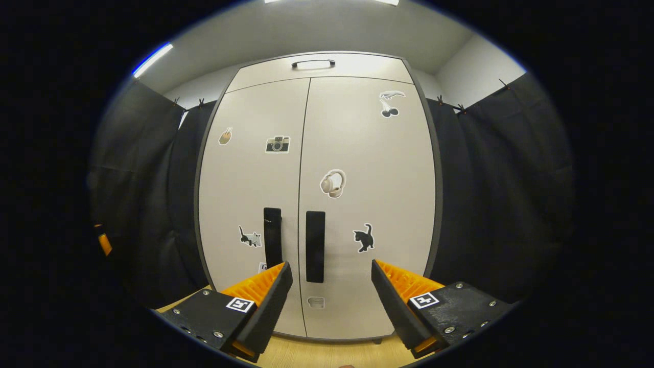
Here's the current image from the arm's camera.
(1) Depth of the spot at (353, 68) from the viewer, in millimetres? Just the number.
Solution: 306
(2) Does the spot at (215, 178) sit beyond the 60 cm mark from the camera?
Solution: No
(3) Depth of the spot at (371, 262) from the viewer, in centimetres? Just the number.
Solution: 27
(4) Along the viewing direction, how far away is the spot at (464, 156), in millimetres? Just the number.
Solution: 782
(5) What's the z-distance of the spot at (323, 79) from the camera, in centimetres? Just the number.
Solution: 31
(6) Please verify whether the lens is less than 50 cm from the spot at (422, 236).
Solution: Yes
